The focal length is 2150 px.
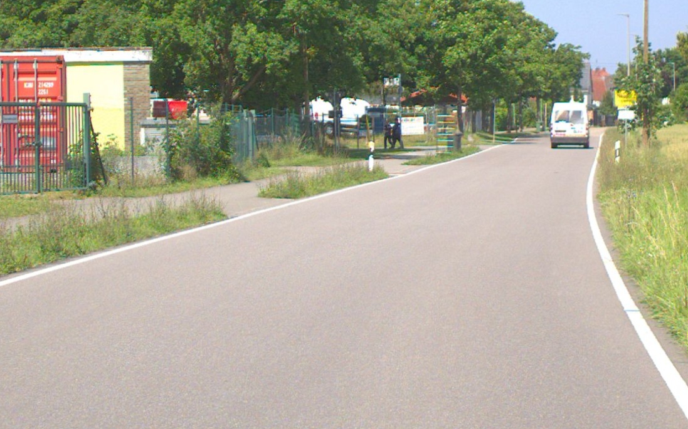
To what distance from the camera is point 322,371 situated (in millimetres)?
13096

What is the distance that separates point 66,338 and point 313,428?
477 cm

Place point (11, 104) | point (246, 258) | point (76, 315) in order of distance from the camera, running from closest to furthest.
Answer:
point (76, 315)
point (246, 258)
point (11, 104)

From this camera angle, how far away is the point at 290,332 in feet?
51.0

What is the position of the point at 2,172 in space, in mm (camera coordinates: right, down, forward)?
(-6513, -795, 40872)

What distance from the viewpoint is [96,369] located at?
13.1m

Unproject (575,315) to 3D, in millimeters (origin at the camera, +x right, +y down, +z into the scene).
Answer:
(1849, 803, 17207)

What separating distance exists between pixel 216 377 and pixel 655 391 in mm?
2591

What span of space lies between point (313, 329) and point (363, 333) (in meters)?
0.41

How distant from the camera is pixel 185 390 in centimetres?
1207

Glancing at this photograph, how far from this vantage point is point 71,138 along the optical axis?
47.6m

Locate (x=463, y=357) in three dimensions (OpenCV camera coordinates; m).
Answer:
(0.77, 0.91, 13.87)

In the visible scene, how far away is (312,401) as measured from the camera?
11.6m

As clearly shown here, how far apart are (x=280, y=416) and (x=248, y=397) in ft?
2.29

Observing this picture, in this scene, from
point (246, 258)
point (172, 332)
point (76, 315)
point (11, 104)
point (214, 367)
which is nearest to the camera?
point (214, 367)

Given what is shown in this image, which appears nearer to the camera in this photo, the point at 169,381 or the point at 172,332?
the point at 169,381

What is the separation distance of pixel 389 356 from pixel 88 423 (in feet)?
11.9

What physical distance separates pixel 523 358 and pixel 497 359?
1.00 feet

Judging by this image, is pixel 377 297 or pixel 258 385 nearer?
pixel 258 385

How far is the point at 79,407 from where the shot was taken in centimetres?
1132

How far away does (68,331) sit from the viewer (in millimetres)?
15512

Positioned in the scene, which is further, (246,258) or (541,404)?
(246,258)

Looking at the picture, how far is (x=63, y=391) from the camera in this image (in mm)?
11983
